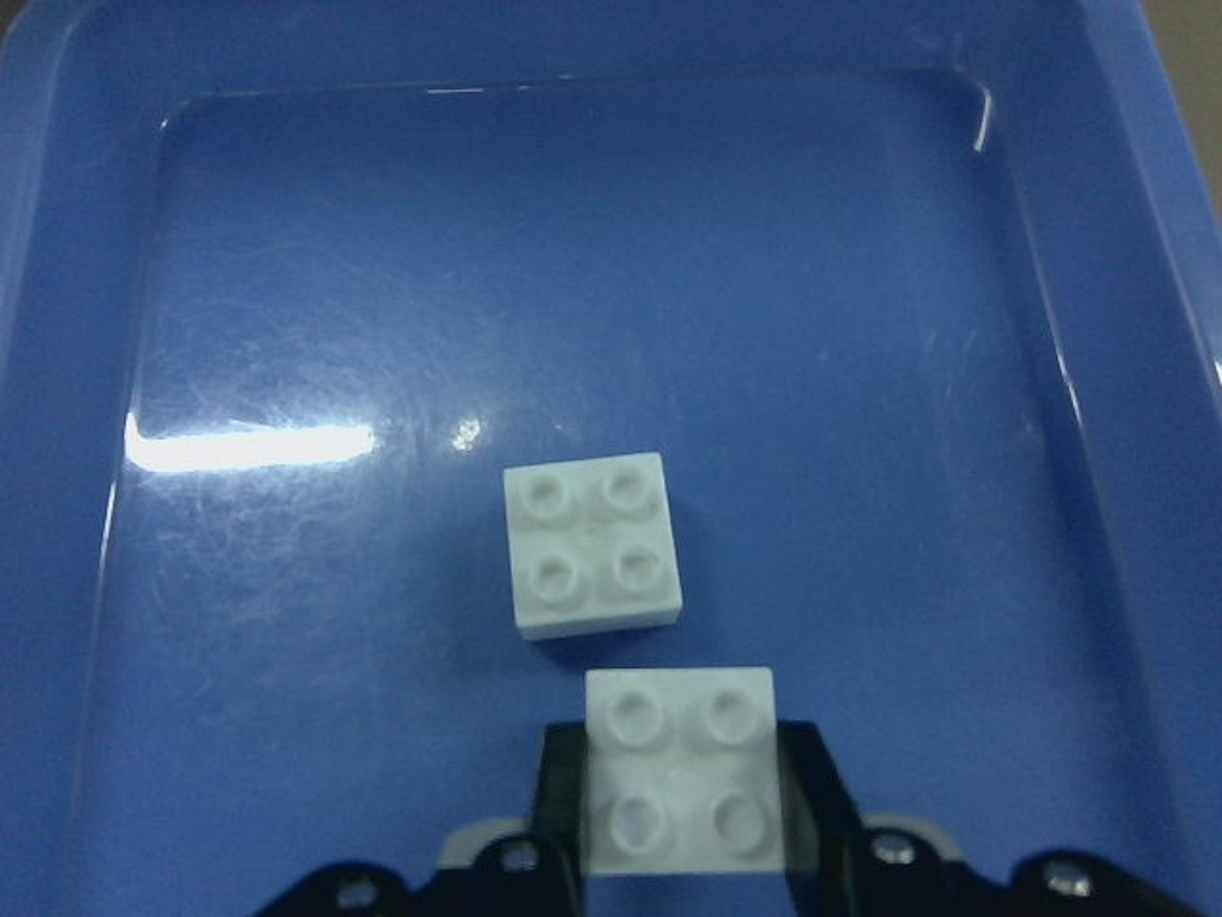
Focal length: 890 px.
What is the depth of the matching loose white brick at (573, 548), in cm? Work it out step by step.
True span ≈ 3.2 cm
Opposite edges: (510, 556), (673, 536)
Apparent span = √((673 - 510)² + (556 - 536)²) = 164 px
Depth = focal length × true span / apparent span = 890 × 3.2 / 164 = 17.4 cm
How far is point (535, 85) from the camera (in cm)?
23.5
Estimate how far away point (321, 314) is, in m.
0.211
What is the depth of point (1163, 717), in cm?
17.9
